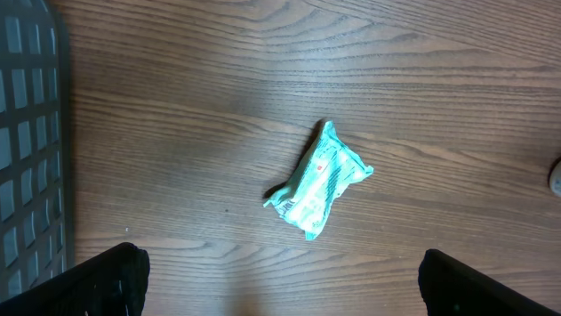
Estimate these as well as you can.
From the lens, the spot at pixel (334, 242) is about 380 mm away.
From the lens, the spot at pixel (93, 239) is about 339 mm away.
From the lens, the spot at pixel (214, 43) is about 292 mm away.
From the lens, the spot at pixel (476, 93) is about 343 mm away.
